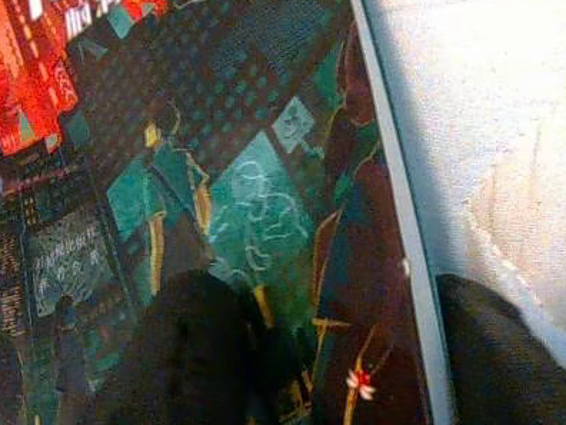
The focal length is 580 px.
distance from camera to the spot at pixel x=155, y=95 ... 0.13 m
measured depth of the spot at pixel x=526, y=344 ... 0.07 m
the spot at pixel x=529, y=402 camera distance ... 0.07 m
